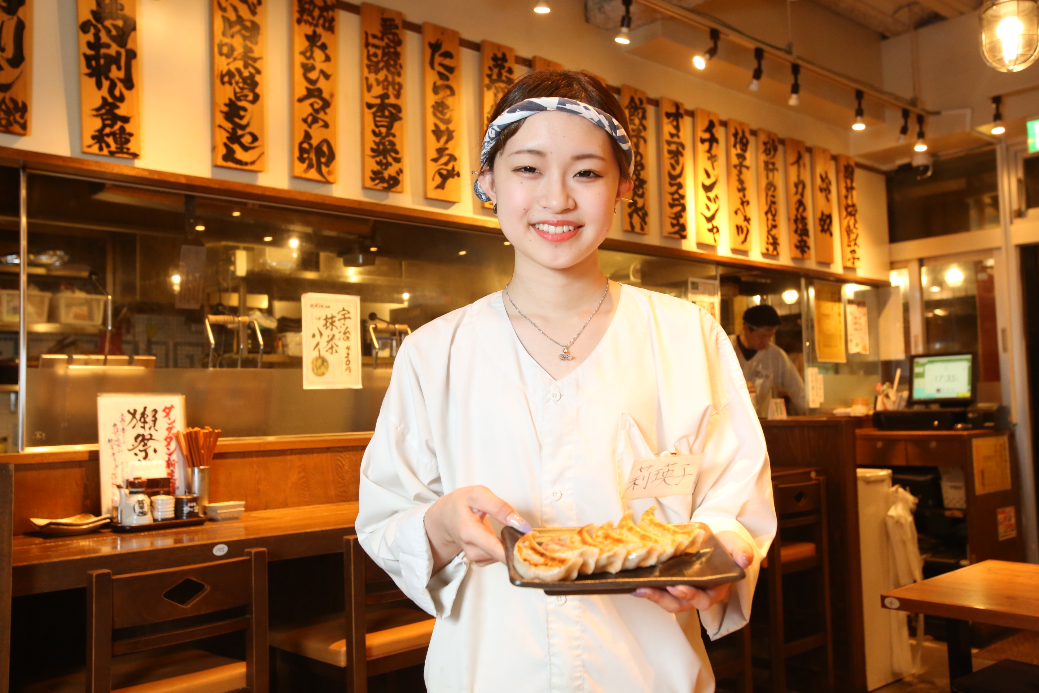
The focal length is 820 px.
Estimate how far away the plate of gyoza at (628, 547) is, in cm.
97.1
